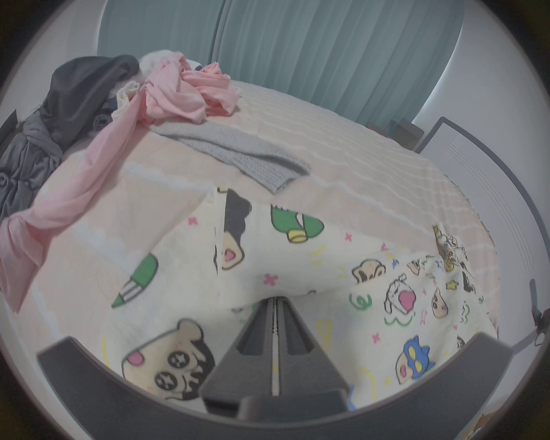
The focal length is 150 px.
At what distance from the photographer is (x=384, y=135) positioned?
38.66 inches

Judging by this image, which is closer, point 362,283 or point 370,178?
point 362,283

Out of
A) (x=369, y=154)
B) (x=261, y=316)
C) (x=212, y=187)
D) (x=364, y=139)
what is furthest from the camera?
(x=364, y=139)

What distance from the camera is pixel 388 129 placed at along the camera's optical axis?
1059 mm

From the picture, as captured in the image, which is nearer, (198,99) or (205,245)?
(205,245)

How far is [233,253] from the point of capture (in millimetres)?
90

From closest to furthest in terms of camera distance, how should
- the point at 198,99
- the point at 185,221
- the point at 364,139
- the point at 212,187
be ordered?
the point at 185,221, the point at 212,187, the point at 198,99, the point at 364,139

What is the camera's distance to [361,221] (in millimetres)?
153

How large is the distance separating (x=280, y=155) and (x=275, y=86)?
1.178 meters

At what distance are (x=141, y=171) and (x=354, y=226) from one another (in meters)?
0.226

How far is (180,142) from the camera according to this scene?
158 millimetres

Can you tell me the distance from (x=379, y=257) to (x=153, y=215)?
0.651ft

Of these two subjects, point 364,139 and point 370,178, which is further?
point 364,139

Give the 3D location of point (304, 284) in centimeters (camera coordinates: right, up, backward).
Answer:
(2.0, -4.2, -9.0)

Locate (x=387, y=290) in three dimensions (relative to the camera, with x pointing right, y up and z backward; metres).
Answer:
(0.101, -0.063, -0.104)

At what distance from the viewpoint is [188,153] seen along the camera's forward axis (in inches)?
5.81

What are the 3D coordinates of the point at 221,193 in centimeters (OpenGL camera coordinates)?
(-3.9, 2.0, -10.7)

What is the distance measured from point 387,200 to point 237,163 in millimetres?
245

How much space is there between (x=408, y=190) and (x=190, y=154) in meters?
0.481

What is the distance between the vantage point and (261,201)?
0.134 meters

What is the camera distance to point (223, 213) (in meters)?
0.099

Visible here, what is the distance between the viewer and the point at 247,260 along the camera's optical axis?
9.0cm

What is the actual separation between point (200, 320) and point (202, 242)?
46mm
